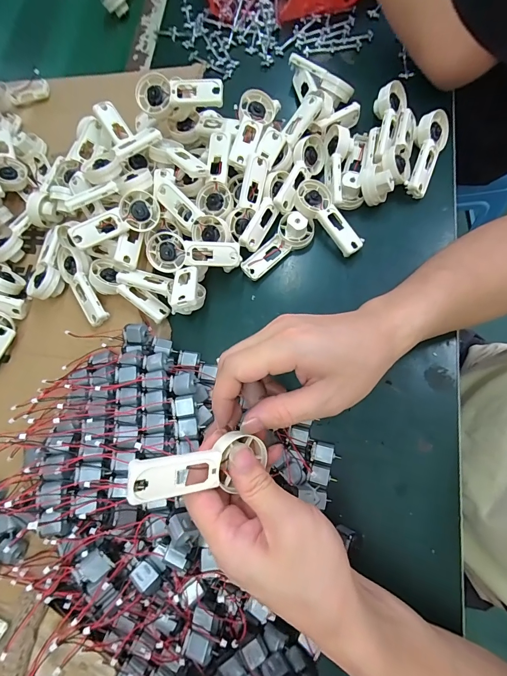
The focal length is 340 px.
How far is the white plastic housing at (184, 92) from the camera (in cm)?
36.2
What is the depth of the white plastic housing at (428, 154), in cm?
36.8
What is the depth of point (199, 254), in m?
0.34
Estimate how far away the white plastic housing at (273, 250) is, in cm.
36.9
